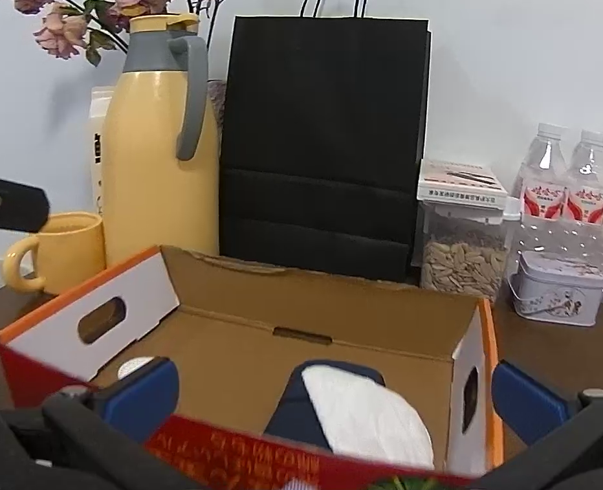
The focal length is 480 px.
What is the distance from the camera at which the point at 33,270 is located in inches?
20.88

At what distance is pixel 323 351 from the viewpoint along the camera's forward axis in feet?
1.452

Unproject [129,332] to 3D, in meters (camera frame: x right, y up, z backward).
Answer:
(-0.160, -0.080, -0.420)

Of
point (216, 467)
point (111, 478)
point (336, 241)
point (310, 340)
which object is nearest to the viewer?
point (111, 478)

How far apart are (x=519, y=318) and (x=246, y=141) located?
401 millimetres

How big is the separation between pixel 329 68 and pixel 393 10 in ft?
0.503

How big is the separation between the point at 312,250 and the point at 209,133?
0.646 feet

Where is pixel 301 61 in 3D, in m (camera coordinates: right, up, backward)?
(-0.003, 0.222, -0.556)

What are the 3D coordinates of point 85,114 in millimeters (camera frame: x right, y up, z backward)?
(-401, 238, -802)

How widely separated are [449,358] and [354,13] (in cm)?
47.4

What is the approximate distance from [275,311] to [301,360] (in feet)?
0.203

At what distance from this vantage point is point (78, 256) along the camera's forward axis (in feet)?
1.691

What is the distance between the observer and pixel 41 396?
0.281m

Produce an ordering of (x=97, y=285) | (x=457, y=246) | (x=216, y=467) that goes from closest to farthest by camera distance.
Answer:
(x=216, y=467) < (x=97, y=285) < (x=457, y=246)

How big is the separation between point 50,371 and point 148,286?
199 mm

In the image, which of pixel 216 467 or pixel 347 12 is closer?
pixel 216 467

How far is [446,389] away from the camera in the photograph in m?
0.384

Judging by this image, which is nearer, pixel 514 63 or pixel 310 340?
pixel 310 340

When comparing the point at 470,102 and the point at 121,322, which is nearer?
the point at 121,322

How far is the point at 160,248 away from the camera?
48.6 centimetres

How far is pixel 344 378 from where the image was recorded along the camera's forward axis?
313 millimetres

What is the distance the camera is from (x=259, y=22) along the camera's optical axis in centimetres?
56.2

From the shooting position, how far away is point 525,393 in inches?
4.19
